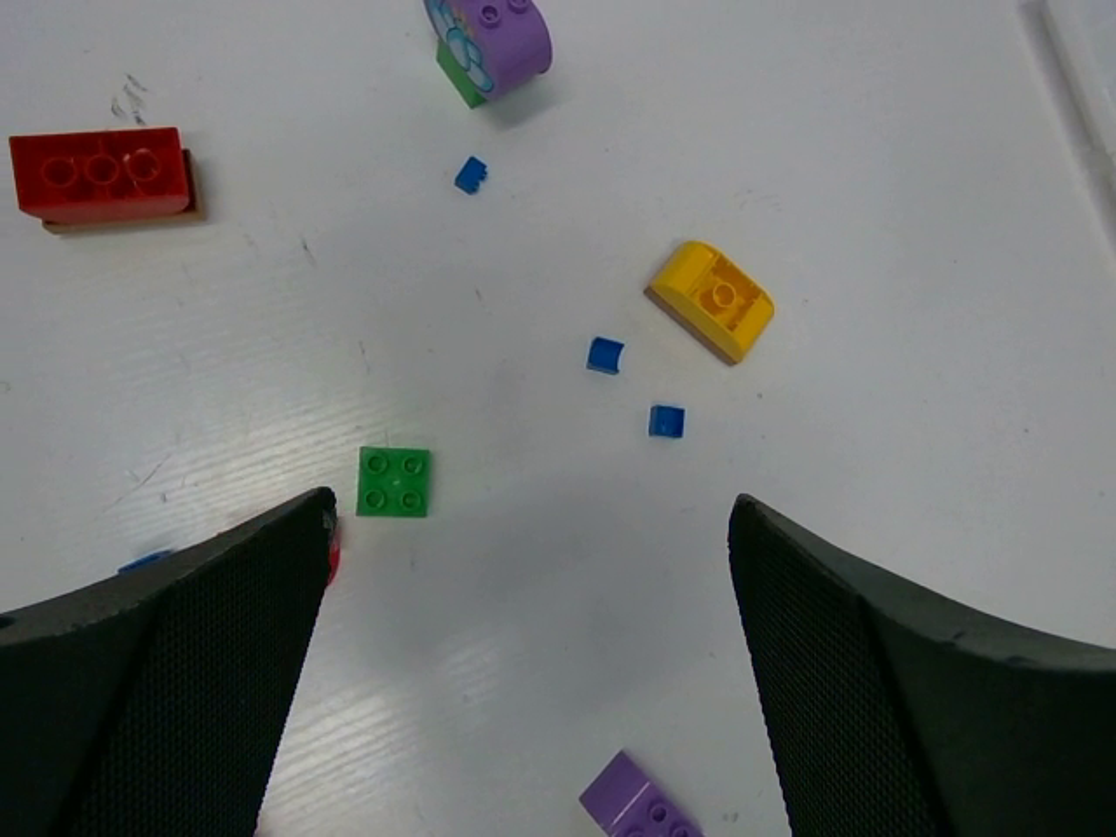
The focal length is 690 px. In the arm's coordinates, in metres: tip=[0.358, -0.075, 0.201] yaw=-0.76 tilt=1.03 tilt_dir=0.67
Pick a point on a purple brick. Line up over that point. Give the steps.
Purple brick: at (625, 802)
Where the gripper would land: (460, 510)
Offset right in the picture ≈ 0.081 m
Offset up in the picture ≈ -0.139 m
Picture right, in the arm's axes = (cos(yaw), sin(yaw)) = (cos(-0.76), sin(-0.76)) = (0.725, -0.689)
Picture up, in the arm's axes = (-sin(yaw), cos(yaw)) = (0.689, 0.725)
Move = offset right × picture right + offset up × picture up = 0.081 × (0.725, -0.689) + (-0.139) × (0.689, 0.725) = (-0.037, -0.157) m
Goal = tip + move = (0.358, -0.075) + (-0.037, -0.157) = (0.321, -0.232) m
Length of the move = √((-0.037)² + (-0.157)²) = 0.161 m
Lined up already (within 0.02 m)? 0.161 ≥ 0.02, so no
